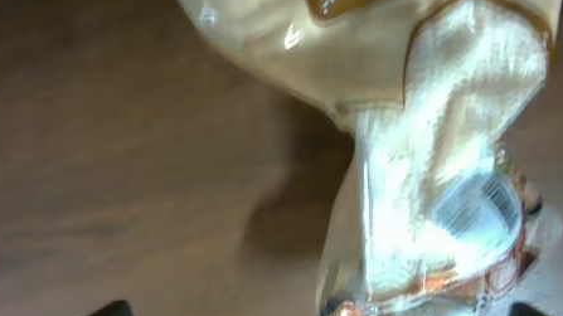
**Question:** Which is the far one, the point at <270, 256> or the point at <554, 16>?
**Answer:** Looks like the point at <270, 256>.

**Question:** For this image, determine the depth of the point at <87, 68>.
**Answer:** 19.7 cm or so.

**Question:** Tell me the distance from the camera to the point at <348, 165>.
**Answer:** Roughly 20.1 cm from the viewpoint.

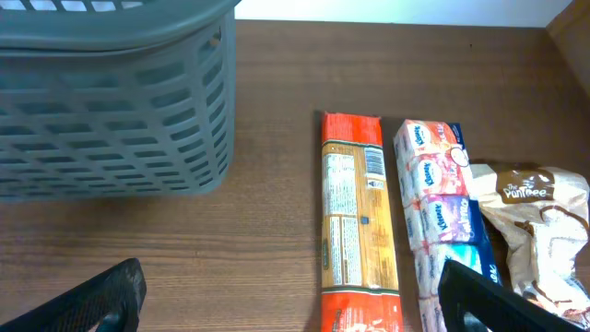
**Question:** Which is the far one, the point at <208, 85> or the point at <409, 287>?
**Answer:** Looks like the point at <409, 287>.

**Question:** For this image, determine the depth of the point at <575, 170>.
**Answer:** 43.6 cm or so.

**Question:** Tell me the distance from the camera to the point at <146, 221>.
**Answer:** Roughly 36.1 cm from the viewpoint.

